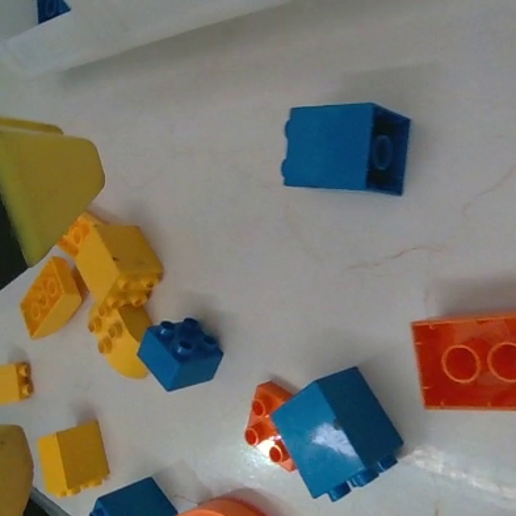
Prompt: Suppose the yellow brick at (75, 465) got nudged directly toward the bigger blue lego at (338, 432). Would it move to the left or right in the image?
Response: Right

Prompt: If the camera moved only as far as the orange brick at (510, 360) is away, would it still fall short of the yellow brick at (75, 465)?
Response: Yes

Prompt: If a plate must go to the right of both the orange brick at (510, 360) and the yellow brick at (75, 465) in the image, which one must it go beside, the yellow brick at (75, 465) or the orange brick at (510, 360)?
Response: The orange brick

Prompt: Sliding a ruler held flat across the picture from its top edge downward, which of the yellow brick at (75, 465) or the orange brick at (510, 360) does the ruler reach first?
Response: The orange brick

Prompt: Would a small leftward shift of the gripper, as seen by the wrist camera, take it away from or toward the orange brick at (510, 360)?
Response: Away from

Prompt: Which way should the bigger blue lego at (338, 432) slide to reach the nearer side edge of the photo, left or right?
Response: Right

